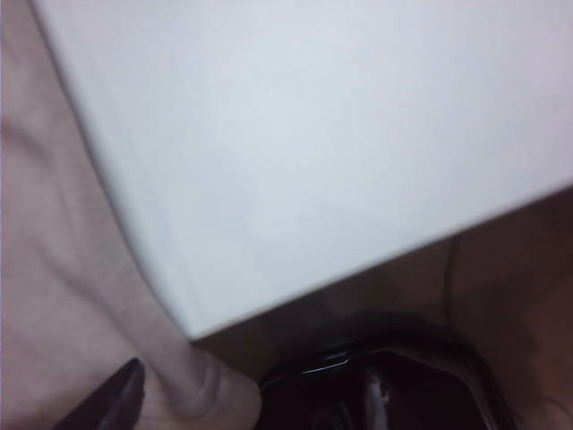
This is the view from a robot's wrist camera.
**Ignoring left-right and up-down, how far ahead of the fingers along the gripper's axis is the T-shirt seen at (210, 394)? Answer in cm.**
About 0.9 cm

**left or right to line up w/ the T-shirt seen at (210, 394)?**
Left

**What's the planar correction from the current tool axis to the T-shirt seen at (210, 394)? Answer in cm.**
Left: 1.4 cm / down: 2.2 cm

